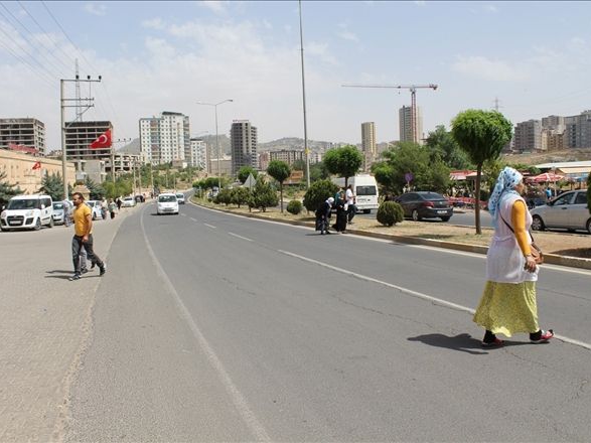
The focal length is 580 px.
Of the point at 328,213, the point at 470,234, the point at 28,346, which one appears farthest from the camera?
the point at 328,213

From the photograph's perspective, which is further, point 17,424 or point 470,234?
point 470,234

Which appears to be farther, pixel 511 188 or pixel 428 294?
pixel 428 294

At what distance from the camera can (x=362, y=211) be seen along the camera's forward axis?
137 ft

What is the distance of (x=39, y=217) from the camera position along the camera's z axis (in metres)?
34.0

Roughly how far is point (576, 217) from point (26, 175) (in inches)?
2557

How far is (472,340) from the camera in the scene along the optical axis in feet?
20.6

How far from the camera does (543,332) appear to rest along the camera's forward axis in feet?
19.9

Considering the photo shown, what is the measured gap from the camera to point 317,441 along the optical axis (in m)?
3.95

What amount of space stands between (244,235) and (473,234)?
9178 millimetres

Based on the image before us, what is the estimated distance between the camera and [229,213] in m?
48.9

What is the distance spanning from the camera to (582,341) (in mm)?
6087

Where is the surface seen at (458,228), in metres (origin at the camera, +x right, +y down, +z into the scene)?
(6.39, 0.26, 22.63)

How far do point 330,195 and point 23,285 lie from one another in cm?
1777

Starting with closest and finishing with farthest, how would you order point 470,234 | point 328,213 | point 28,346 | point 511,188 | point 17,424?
point 17,424
point 511,188
point 28,346
point 470,234
point 328,213

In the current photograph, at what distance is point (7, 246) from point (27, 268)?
343 inches

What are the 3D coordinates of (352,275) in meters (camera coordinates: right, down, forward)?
(1.14, 1.07, 11.49)

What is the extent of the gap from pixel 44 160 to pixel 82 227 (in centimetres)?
7308

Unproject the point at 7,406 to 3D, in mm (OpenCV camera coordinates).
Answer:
(-2527, 1621, 5094)

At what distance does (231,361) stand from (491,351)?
2653 millimetres

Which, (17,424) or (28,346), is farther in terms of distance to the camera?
(28,346)

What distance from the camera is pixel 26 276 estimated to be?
1312 centimetres

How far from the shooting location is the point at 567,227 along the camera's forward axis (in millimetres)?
19491
